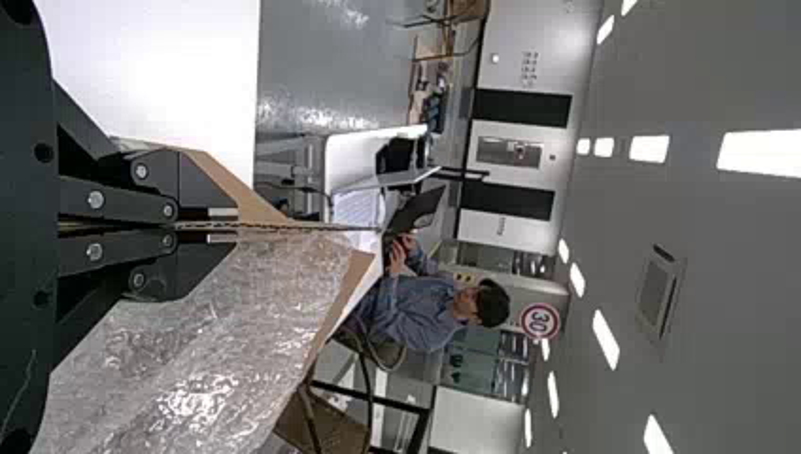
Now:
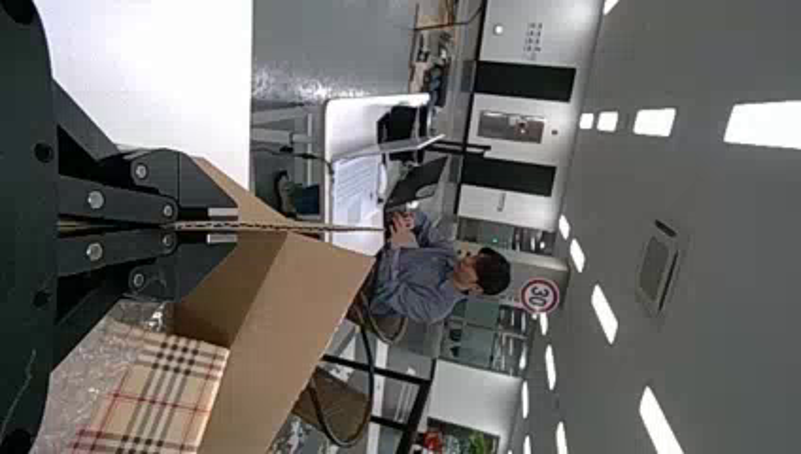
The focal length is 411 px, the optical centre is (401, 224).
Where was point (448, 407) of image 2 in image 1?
[449, 437]
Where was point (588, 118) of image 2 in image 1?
[585, 144]
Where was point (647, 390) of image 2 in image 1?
[651, 419]
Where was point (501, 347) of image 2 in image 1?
[503, 373]
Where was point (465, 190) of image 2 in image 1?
[465, 214]
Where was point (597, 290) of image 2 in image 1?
[598, 314]
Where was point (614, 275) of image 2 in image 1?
[615, 299]
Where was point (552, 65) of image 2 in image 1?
[548, 92]
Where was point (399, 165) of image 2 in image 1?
[397, 195]
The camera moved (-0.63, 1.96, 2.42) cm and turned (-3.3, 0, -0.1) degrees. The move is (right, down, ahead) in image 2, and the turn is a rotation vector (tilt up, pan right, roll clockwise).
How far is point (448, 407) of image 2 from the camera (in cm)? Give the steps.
Same point in image 1: (449, 437)
Lens distortion: small
Corrected for the turn = (449, 437) rotated by (3.3, 0, 0.1) degrees = (447, 408)
Disparity in x = 447 - 448 = -1 px, too small to triangulate
Depth ≈ 1087.2 cm
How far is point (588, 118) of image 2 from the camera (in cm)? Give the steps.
Same point in image 1: (585, 144)
Lens distortion: small
Corrected for the turn = (585, 144) rotated by (3.3, 0, 0.1) degrees = (588, 119)
Disparity in y = 119 - 118 = 1 px, too small to triangulate
Depth ≈ 807.4 cm
